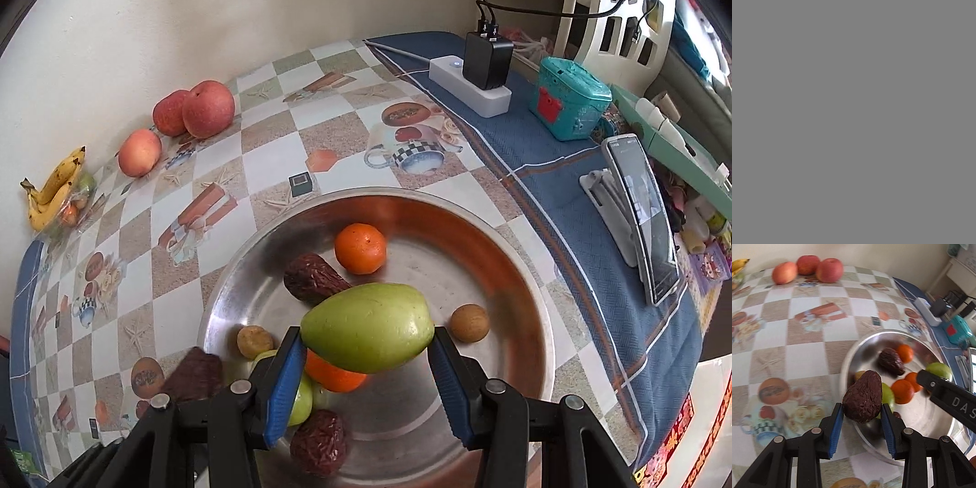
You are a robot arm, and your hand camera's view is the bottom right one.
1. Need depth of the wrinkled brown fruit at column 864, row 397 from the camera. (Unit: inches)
4.2
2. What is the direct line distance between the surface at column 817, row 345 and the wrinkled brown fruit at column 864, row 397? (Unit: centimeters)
13.2
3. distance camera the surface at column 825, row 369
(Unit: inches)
7.4
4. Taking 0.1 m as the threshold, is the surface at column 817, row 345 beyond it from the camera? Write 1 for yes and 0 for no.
1
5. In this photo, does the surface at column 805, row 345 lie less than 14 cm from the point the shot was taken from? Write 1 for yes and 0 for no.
0
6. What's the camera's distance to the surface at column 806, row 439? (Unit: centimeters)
6.5
